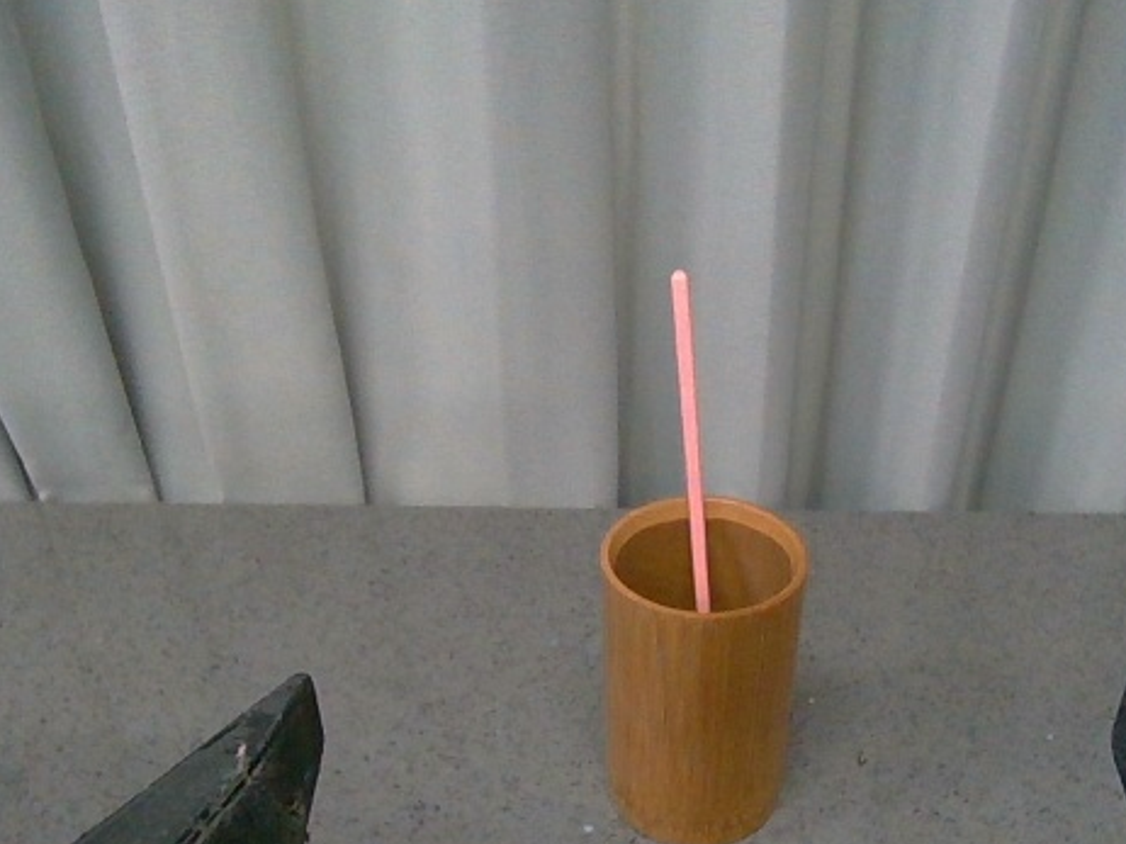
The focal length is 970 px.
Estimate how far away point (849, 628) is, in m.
0.543
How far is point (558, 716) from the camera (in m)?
0.484
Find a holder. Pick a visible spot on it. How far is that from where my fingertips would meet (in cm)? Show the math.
Where the fingertips would meet: pixel (695, 701), depth ≈ 10.0 cm
Holder: pixel (696, 694), depth ≈ 36.7 cm
Forward = object depth - fingertip depth = 36.7 - 10.0 = 26.7 cm
Right of the fingertips ≈ 2.2 cm
Down from the fingertips ≈ 5.7 cm
Total distance = √(forward² + right² + down²) = √(26.7² + 2.2² + 5.7²) = 27.4 cm
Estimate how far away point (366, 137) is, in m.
0.556
